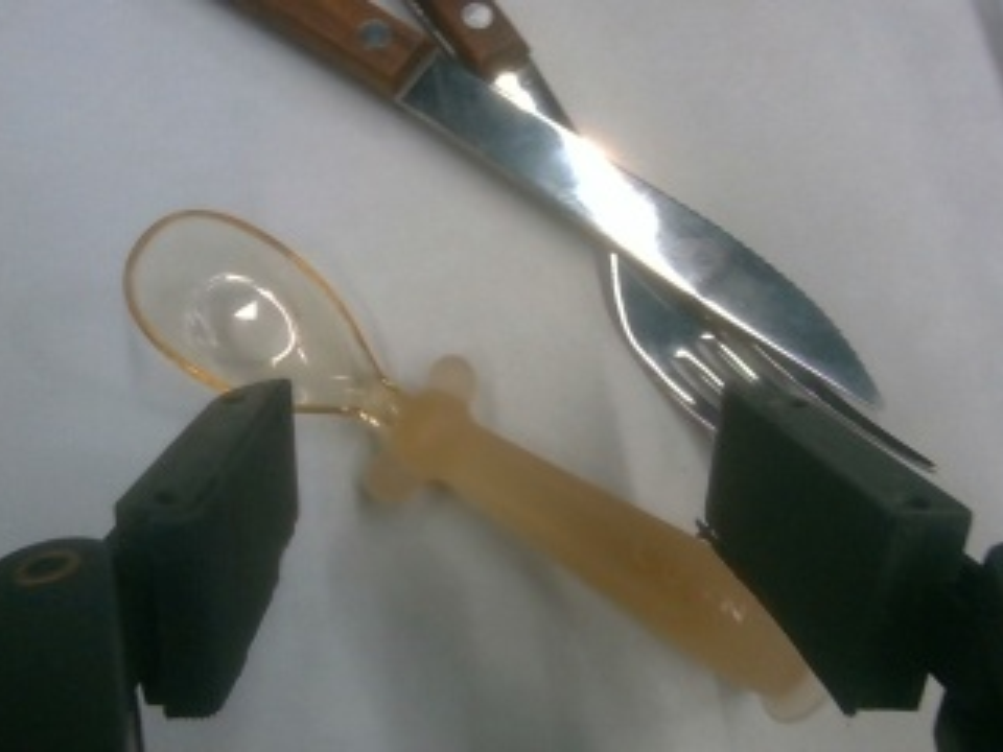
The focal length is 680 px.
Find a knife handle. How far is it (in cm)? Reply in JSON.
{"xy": [346, 29], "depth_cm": 13.1}
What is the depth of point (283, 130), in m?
0.136
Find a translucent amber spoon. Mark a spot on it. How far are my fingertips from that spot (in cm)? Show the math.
Where the fingertips would meet: pixel (494, 428), depth ≈ 11.2 cm
Translucent amber spoon: pixel (236, 308), depth ≈ 12.7 cm
Ahead = object depth − fingertip depth = 12.7 − 11.2 = 1.5 cm
Right of the fingertips ≈ -4.7 cm
Down from the fingertips ≈ -2.1 cm
Straight-line distance = √(ahead² + right² + down²) = √(1.5² + (-4.7)² + (-2.1)²) = 5.4 cm
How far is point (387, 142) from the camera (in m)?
0.137
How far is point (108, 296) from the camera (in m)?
0.126
